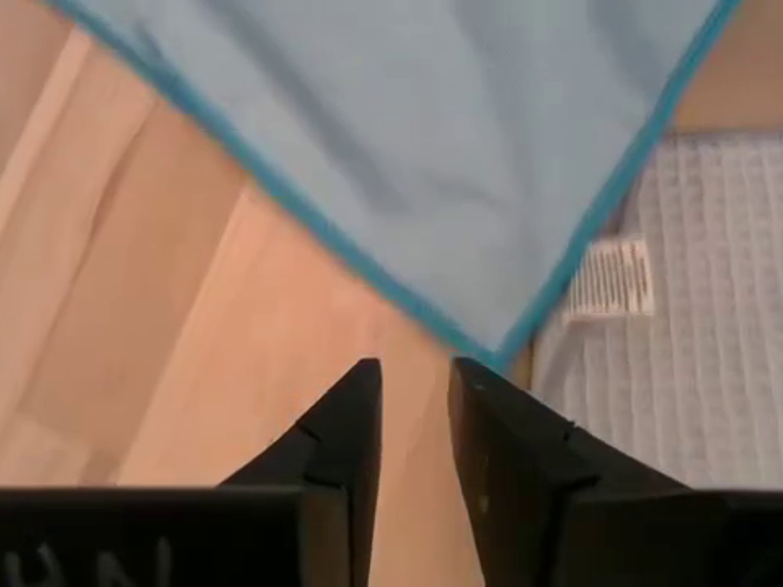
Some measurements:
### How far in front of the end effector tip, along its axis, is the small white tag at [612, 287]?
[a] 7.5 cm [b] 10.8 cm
[a] 7.5 cm

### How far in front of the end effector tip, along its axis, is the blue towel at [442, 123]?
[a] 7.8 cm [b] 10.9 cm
[b] 10.9 cm

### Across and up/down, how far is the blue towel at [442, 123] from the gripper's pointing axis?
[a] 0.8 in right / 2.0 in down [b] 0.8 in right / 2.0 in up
[b] 0.8 in right / 2.0 in up

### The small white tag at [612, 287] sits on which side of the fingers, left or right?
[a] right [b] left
[a] right

